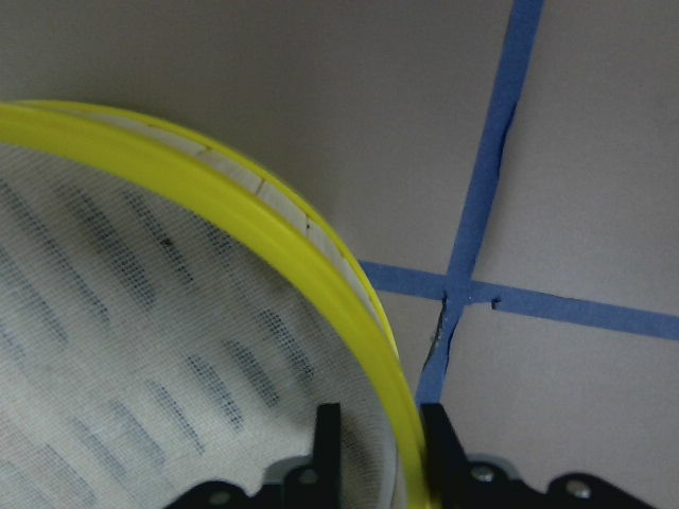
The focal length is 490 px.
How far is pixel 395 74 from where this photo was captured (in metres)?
0.160

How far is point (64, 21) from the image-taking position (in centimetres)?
14.7

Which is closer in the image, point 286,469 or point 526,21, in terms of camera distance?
point 286,469

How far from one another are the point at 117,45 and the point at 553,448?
0.222m

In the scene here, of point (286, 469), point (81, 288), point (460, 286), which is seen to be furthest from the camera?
point (460, 286)

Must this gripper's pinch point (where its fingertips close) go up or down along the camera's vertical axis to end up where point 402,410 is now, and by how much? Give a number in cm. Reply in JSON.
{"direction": "up", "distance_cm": 1.9}

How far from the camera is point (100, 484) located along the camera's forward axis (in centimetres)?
16.6

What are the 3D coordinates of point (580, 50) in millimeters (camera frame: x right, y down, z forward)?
(79, -68, 163)

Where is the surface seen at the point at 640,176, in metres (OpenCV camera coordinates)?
(0.107, -0.028, 0.177)

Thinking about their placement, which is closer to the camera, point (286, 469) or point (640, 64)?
point (286, 469)

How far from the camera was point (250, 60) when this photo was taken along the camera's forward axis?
0.155 m

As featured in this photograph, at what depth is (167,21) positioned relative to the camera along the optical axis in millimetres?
150

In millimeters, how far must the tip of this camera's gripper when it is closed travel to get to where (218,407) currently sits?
53

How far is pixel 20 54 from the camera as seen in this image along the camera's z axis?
5.86 inches

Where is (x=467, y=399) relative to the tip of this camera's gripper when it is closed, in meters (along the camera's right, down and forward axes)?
(0.038, 0.000, 0.036)

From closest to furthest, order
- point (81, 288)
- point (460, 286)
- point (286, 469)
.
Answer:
point (286, 469) < point (81, 288) < point (460, 286)

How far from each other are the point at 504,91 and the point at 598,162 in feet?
0.143

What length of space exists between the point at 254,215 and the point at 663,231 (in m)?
0.159

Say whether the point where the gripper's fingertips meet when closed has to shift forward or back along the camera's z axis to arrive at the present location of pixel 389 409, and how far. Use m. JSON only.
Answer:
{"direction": "back", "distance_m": 0.037}

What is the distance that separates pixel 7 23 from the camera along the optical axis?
0.146 meters

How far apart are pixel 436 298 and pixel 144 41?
13.0 centimetres

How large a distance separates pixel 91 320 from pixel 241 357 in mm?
47

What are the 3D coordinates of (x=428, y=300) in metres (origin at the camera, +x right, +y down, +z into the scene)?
(0.032, 0.017, 0.183)

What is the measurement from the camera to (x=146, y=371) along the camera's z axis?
0.158 m

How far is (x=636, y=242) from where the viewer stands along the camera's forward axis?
18.4 cm

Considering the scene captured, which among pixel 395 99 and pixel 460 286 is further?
pixel 460 286

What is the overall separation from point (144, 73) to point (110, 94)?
0.013m
